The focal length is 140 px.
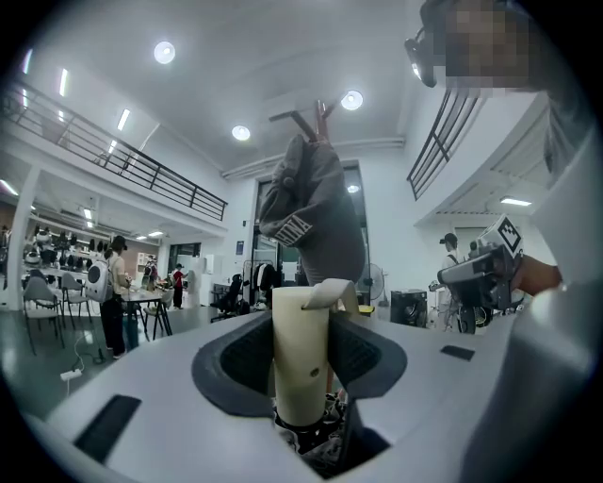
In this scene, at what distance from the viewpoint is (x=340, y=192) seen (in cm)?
16.9

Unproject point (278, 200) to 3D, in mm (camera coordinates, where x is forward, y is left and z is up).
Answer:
(186, 25, 56)

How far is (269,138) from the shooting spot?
397.7cm

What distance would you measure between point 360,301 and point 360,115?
5.029 meters

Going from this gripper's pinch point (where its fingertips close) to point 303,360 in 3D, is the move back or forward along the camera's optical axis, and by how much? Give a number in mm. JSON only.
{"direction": "back", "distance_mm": 21}

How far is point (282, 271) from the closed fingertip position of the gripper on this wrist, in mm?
4256

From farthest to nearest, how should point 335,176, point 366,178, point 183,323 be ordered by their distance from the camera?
point 366,178, point 183,323, point 335,176

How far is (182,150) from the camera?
3.294 meters

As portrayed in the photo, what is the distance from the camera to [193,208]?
381.8 centimetres

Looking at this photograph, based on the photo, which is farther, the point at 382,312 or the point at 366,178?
the point at 366,178

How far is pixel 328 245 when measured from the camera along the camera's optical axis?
0.587 ft

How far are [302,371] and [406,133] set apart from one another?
210.26 inches

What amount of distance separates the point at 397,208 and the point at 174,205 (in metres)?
5.888

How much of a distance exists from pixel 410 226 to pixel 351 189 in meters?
1.997

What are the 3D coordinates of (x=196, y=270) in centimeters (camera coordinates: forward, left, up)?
(444.2, 362.7, -101.8)

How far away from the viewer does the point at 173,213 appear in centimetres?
301.8

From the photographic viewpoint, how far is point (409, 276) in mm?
2914

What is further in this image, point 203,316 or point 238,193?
point 238,193

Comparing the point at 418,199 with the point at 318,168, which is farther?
the point at 418,199

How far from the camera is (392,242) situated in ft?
10.584

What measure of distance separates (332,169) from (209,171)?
591.9cm

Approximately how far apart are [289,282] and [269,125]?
15.677 feet

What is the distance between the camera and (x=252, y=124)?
3.507m

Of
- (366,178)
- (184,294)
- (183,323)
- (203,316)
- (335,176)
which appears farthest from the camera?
(184,294)

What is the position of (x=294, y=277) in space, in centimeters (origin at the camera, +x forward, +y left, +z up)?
(409.6, 8.7, -105.4)

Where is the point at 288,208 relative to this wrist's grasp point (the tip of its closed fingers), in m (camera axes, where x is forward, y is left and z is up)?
(0.081, 0.020, 0.100)

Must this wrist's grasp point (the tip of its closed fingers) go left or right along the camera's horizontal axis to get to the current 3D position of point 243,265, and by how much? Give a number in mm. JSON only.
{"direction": "left", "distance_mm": 1704}
